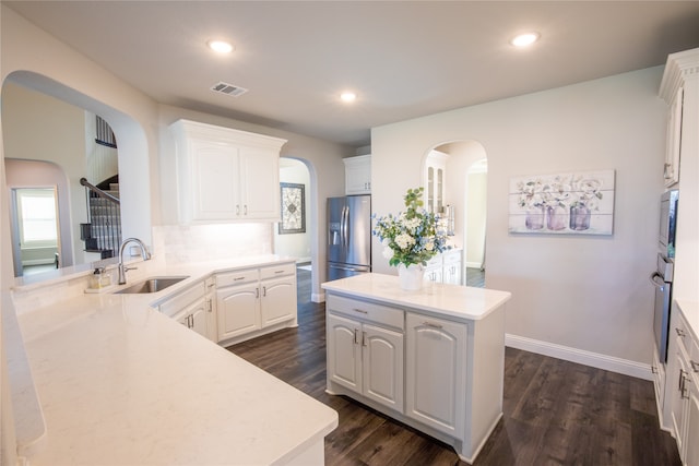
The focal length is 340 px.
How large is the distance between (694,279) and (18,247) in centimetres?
843

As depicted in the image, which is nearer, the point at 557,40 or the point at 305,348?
the point at 557,40

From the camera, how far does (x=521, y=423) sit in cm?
224

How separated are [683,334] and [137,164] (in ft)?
14.4

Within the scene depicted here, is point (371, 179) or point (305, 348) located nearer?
point (305, 348)

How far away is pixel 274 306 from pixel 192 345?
2510mm

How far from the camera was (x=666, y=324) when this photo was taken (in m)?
2.15

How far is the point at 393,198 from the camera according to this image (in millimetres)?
4375

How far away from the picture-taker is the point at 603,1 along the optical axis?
6.18 ft

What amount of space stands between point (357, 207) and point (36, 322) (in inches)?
141

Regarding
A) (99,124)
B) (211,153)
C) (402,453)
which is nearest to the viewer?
(402,453)

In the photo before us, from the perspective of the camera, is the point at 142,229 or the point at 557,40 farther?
the point at 142,229

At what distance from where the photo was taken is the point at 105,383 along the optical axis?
1.10 meters

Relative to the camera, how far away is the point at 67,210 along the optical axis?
5367 millimetres

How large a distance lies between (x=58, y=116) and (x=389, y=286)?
580 centimetres

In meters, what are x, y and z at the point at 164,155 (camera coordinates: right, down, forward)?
(-1.91, -0.80, 3.48)

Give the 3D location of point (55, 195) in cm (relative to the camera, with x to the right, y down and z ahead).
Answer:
(-476, -60, 544)

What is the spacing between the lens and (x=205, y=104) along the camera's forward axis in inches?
138

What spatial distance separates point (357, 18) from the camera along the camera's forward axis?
200cm

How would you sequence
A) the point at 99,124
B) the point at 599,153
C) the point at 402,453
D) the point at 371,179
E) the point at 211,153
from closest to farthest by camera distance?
1. the point at 402,453
2. the point at 599,153
3. the point at 211,153
4. the point at 371,179
5. the point at 99,124

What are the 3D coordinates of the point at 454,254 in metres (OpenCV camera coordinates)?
(1.56, 0.32, 4.99)

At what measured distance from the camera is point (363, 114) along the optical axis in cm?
389

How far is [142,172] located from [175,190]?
0.34 meters
